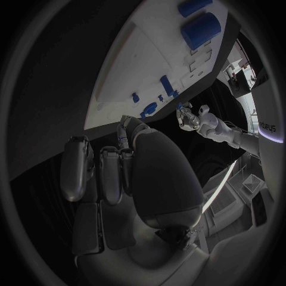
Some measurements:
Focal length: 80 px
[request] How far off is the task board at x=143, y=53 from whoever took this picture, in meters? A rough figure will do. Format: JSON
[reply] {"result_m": 0.08}
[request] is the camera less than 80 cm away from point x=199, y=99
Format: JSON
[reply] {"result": false}
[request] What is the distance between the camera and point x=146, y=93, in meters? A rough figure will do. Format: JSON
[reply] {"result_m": 0.18}
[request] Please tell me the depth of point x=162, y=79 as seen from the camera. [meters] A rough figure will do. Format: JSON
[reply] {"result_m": 0.15}
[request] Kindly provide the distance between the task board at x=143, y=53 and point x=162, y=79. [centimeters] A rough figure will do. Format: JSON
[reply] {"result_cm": 8}
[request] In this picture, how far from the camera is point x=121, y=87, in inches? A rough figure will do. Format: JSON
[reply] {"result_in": 5}
